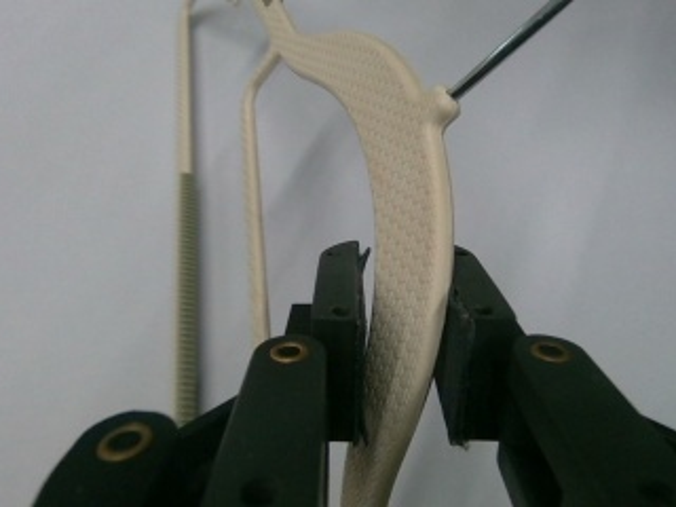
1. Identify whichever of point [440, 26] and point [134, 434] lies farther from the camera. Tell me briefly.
In this photo, of point [440, 26] and point [134, 434], the more distant one is point [440, 26].
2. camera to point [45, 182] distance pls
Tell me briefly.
From the viewpoint of this photo, point [45, 182] is 8.5 inches away.
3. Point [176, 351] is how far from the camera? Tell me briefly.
The depth of point [176, 351] is 6.3 inches.
